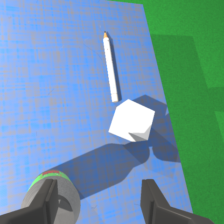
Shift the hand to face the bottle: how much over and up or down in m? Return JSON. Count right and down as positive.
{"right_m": -0.029, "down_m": 0.019}
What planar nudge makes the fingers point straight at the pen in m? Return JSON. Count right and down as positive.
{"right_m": 0.017, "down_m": -0.079}
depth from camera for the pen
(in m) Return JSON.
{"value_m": 0.262}
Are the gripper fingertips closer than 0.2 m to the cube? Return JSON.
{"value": true}
